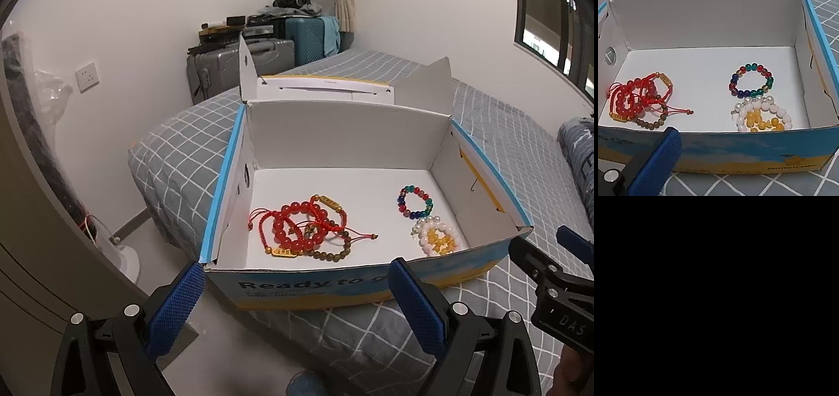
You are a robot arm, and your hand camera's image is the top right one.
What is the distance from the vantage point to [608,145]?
213mm

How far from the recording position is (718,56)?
1.204ft

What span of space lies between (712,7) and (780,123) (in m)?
0.201

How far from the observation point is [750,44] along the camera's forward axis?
36.7cm

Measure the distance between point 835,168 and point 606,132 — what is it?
9.65 inches

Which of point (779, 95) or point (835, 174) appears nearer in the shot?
point (835, 174)

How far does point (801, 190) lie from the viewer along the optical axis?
21.3 centimetres

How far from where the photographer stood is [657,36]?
14.85 inches

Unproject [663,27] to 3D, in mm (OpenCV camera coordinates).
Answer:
(-100, -117, 361)

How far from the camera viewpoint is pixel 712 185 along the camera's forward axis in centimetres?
23.7

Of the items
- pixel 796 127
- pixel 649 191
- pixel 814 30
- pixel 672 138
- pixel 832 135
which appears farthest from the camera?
pixel 796 127

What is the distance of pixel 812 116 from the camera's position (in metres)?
0.249

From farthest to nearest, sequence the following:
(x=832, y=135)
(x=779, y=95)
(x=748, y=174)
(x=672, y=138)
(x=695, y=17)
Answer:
(x=695, y=17), (x=779, y=95), (x=748, y=174), (x=832, y=135), (x=672, y=138)

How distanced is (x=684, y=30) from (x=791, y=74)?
0.192 metres

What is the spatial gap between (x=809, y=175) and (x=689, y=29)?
288 mm

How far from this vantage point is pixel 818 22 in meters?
0.215

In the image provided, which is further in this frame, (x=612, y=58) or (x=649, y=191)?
(x=612, y=58)

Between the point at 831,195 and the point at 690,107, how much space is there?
8.38 inches

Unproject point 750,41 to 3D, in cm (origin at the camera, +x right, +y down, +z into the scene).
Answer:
(5.4, -9.7, 36.2)

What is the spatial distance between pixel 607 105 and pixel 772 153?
28.1cm

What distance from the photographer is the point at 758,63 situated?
345mm

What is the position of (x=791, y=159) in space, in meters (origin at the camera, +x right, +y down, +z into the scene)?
(0.067, 0.060, 0.194)

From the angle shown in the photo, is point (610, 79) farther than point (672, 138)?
Yes
